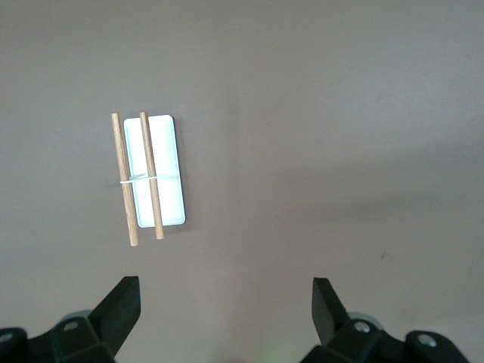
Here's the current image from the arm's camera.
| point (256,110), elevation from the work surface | 0.0 centimetres |
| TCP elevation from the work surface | 49.8 centimetres |
